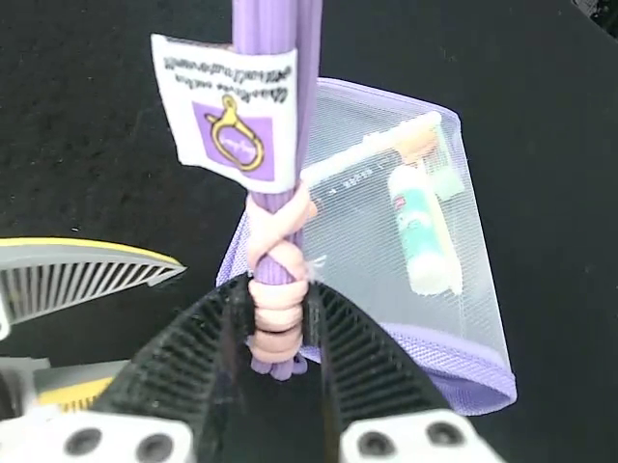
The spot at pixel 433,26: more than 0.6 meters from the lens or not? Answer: No
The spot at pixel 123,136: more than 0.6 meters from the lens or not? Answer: No
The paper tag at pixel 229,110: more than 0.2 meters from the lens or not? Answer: No
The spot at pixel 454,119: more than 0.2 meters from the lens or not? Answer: Yes
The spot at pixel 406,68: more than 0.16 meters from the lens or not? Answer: Yes
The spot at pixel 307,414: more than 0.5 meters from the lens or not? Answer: No
